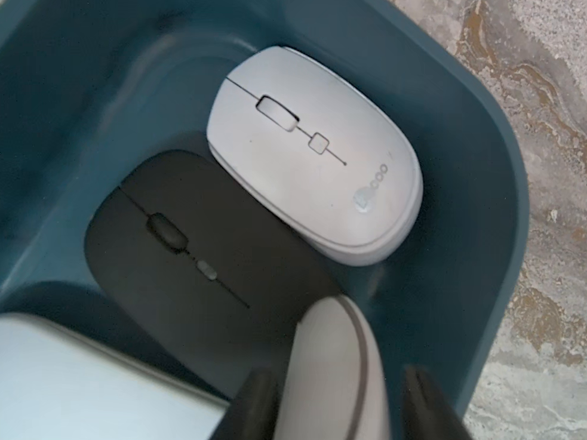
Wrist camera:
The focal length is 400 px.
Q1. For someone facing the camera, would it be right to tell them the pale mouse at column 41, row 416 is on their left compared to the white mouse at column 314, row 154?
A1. no

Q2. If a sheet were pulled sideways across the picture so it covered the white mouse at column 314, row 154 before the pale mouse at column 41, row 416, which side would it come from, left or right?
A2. right

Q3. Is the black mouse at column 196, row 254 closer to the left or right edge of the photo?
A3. left

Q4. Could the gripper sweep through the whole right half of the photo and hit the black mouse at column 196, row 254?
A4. no

